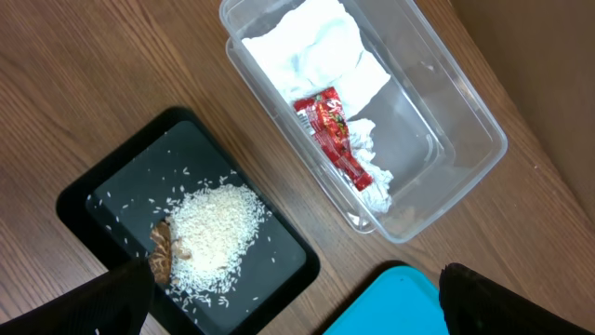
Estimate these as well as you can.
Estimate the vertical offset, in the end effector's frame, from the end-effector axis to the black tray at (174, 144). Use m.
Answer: down: 0.069 m
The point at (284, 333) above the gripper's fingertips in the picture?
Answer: no
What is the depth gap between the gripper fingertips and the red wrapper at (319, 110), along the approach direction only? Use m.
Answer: about 0.300 m
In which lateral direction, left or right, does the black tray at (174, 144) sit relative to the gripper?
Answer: left
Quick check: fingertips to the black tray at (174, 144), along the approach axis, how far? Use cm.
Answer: about 28.7 cm
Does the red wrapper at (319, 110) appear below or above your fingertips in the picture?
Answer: above
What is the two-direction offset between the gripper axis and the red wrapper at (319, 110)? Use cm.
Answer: right: 2.5 cm, then down: 2.8 cm
